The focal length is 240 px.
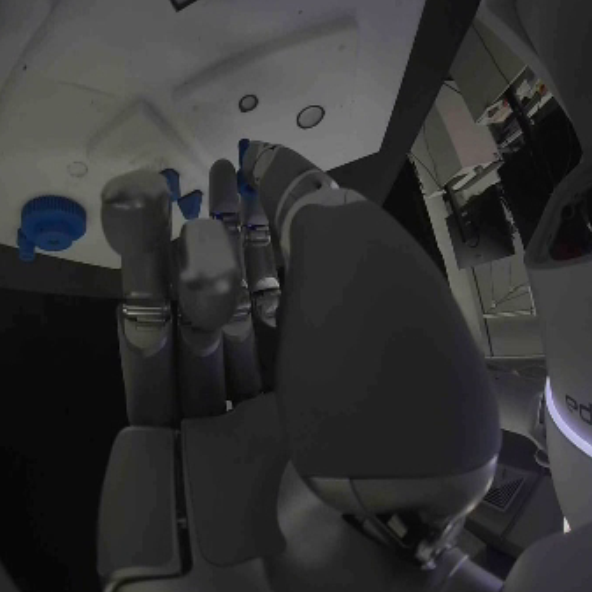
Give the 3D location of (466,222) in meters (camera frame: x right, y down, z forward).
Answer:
(1.190, -0.375, 1.357)

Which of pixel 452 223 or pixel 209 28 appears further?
pixel 452 223

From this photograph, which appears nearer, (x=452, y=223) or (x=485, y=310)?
(x=452, y=223)

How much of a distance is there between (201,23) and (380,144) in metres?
0.222

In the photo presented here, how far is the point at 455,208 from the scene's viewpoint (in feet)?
4.078

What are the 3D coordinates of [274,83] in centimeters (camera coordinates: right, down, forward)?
(-1.3, -10.0, 11.6)

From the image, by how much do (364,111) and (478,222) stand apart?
1.626 m

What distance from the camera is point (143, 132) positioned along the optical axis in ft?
0.379

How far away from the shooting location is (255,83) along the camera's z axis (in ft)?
0.367

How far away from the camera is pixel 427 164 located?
1282 mm

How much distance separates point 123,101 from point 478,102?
1.176m

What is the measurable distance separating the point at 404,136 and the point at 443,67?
97 millimetres

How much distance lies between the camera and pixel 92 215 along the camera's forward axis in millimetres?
165

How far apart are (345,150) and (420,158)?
144.8 cm

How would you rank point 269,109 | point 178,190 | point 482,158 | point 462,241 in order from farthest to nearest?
1. point 462,241
2. point 482,158
3. point 178,190
4. point 269,109

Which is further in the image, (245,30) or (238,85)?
(238,85)

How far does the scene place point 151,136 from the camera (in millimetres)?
121

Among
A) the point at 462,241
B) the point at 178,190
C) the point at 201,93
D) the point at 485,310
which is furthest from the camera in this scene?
the point at 485,310

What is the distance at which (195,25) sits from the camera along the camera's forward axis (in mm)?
74

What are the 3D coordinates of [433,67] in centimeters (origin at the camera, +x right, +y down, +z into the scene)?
(11.7, -15.0, 13.9)

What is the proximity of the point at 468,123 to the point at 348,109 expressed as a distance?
5.280 feet

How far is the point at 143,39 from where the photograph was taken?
6.8 cm

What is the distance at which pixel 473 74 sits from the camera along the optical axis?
2.080ft
